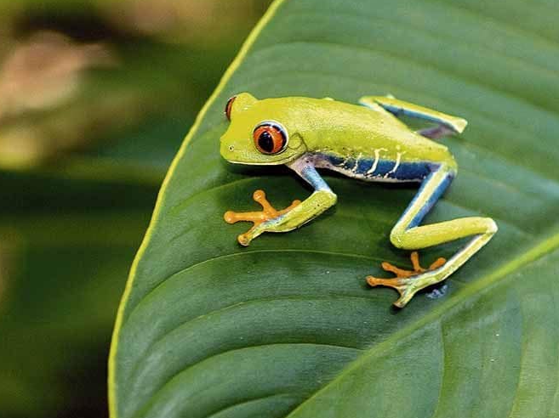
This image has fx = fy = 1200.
[INFO] greater camera distance (the spot at pixel column 178, row 364, the spot at pixel column 111, row 202): The spot at pixel column 111, row 202.
[INFO] the spot at pixel column 544, row 116 depth: 26.3 centimeters.
[INFO] the frog at pixel column 357, row 159 range from camera: 25.4 centimeters.
[INFO] the spot at pixel column 236, row 225 z-depth: 23.8 centimeters.
[INFO] the frog at pixel column 357, row 159 → the spot at pixel column 111, row 202 length: 9.4 centimeters.
[INFO] Distance (the spot at pixel column 544, row 116, the spot at pixel column 236, row 225): 7.5 centimeters.
